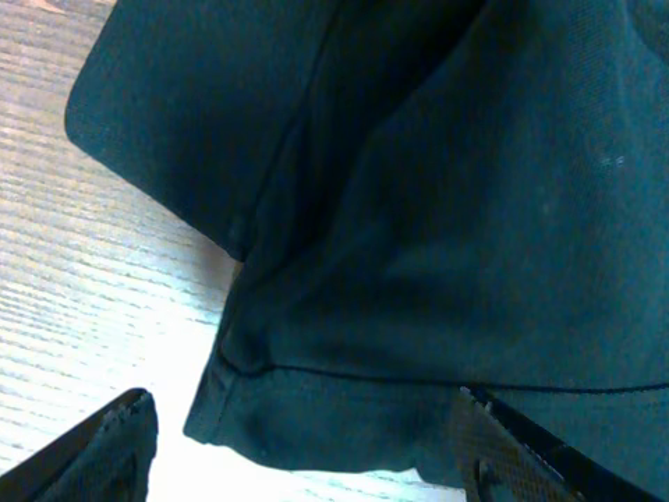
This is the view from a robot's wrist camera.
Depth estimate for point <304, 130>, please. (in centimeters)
14.6 cm.
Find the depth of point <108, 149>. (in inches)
Roughly 5.6 in from the viewpoint.
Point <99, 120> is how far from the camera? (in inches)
About 5.5 in.
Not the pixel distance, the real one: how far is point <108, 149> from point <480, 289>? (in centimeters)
Close to 12.8 cm.
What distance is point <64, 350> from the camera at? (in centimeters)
I'd say 14.9 cm.
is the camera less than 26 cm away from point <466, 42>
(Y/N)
Y
